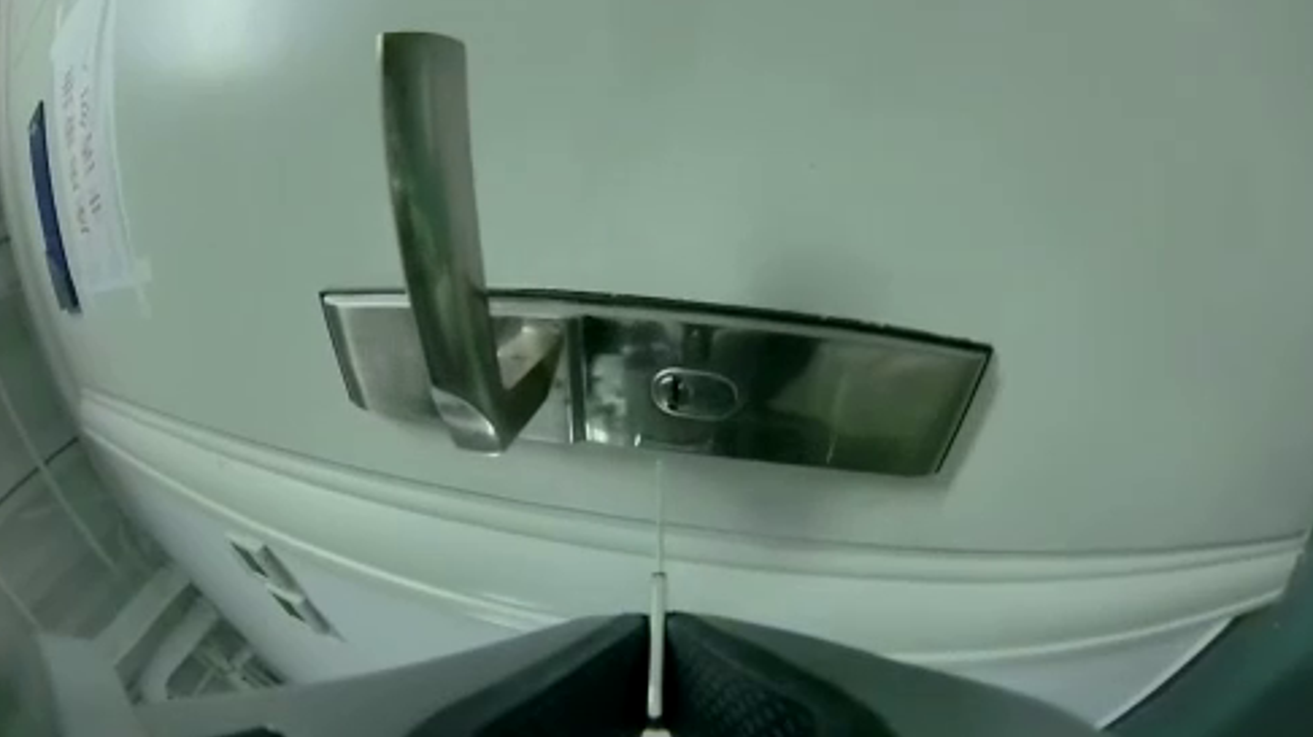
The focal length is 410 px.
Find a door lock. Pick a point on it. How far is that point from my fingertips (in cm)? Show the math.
Where the fingertips would meet: pixel (634, 605), depth ≈ 10.7 cm
Door lock: pixel (692, 395), depth ≈ 17.4 cm
Ahead = object depth - fingertip depth = 17.4 - 10.7 = 6.7 cm
Right of the fingertips ≈ 2.1 cm
Down from the fingertips ≈ -6.1 cm
Distance = √(ahead² + right² + down²) = √(6.7² + 2.1² + (-6.1)²) = 9.3 cm
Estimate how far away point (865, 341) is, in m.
0.153
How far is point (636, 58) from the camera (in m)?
0.118
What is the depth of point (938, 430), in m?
0.168
